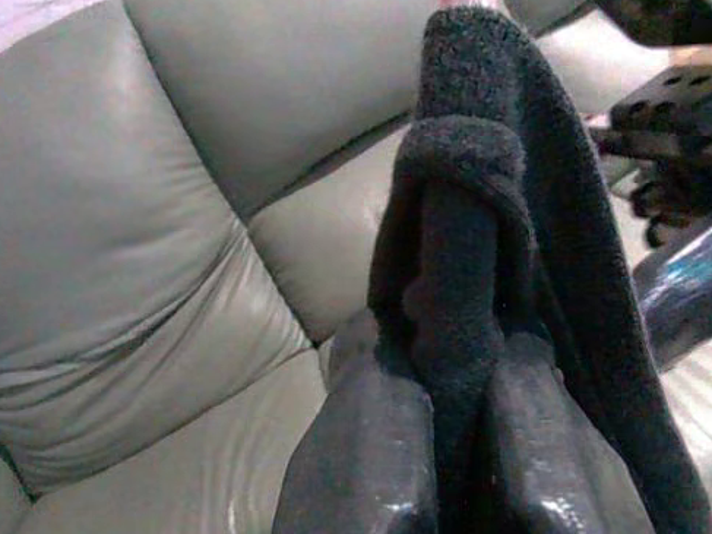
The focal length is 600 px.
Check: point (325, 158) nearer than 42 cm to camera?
No.

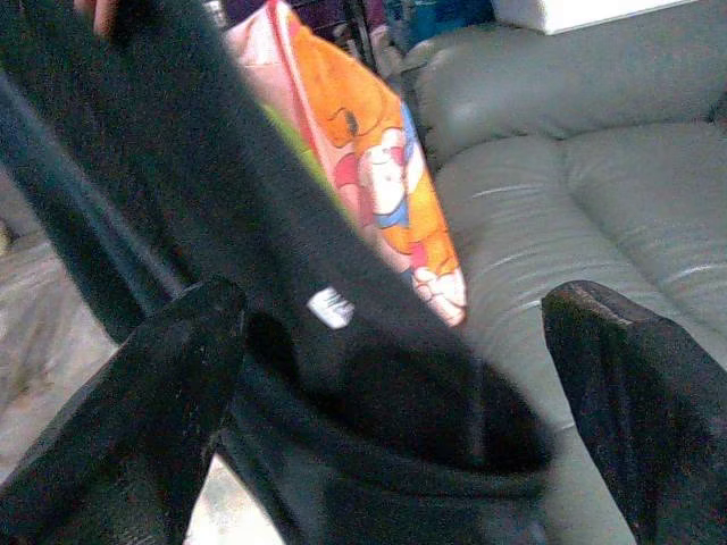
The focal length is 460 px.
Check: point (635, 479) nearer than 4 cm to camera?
No.

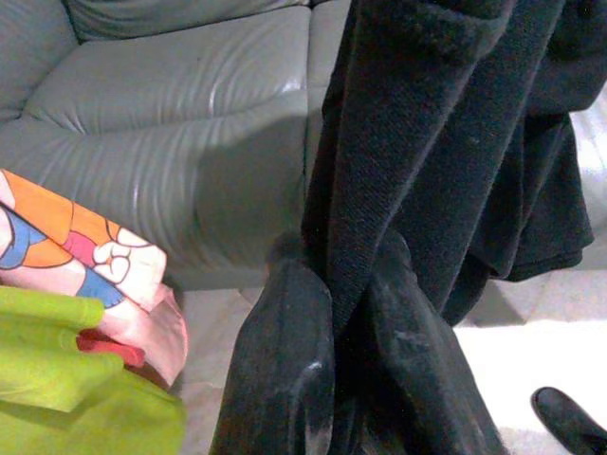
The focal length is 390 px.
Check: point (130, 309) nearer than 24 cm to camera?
No.

